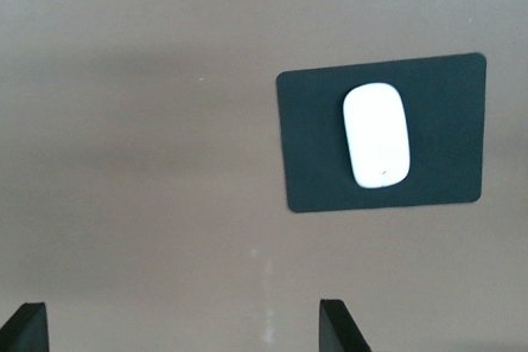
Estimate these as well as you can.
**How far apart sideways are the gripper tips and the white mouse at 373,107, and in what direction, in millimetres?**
Right by 173 mm.

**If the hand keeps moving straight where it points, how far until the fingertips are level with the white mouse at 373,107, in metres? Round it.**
0.32 m.

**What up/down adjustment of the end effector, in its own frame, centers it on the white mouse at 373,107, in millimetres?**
Up by 64 mm.

